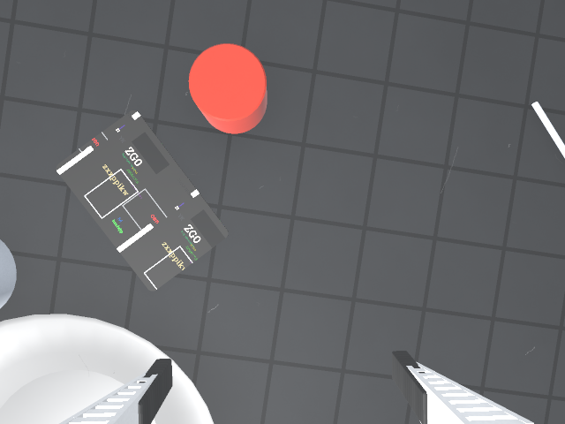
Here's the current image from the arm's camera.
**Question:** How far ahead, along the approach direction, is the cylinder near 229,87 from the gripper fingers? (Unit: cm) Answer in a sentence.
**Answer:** The along-axis distance from the fingertips to the cylinder near 229,87 works out to 1.7 centimetres.

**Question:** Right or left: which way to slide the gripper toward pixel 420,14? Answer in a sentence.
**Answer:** To grasp pixel 420,14, the jaws have to slide right.

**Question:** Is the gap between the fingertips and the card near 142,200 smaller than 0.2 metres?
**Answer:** Yes.

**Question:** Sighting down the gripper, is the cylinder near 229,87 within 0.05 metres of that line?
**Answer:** No.

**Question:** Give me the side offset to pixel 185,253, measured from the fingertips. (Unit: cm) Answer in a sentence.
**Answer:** The TCP must translate sideways to align with pixel 185,253, by 5.3 centimetres to the left.

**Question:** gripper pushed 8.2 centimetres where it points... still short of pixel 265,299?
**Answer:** No.

